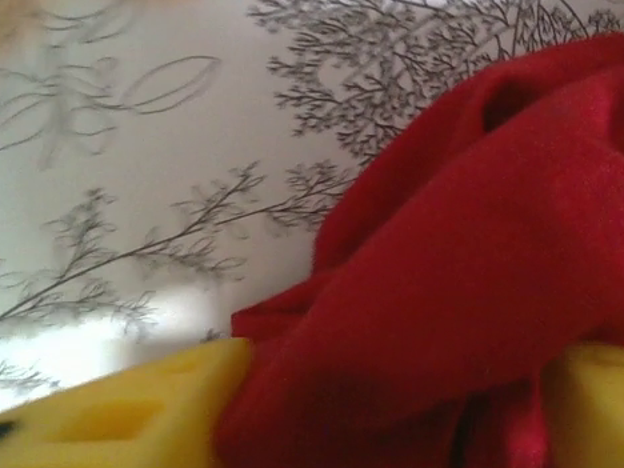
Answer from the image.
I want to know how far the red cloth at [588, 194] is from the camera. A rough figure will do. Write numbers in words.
Seven centimetres
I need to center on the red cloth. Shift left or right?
Right
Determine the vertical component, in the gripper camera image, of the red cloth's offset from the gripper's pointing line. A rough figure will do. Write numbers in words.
Four centimetres up
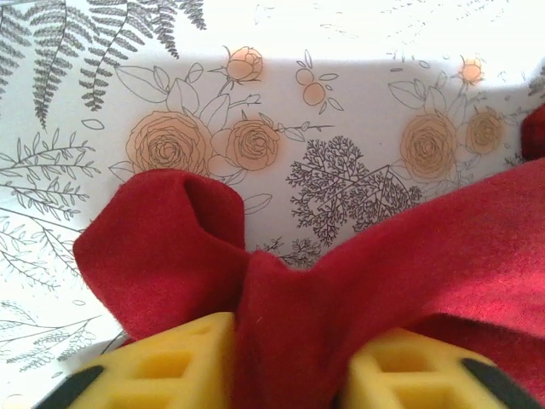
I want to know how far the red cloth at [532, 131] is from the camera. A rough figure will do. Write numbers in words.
Twenty-one centimetres
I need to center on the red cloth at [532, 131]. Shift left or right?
Right
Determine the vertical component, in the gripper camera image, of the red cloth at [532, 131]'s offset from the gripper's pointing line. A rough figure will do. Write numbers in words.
Two centimetres up
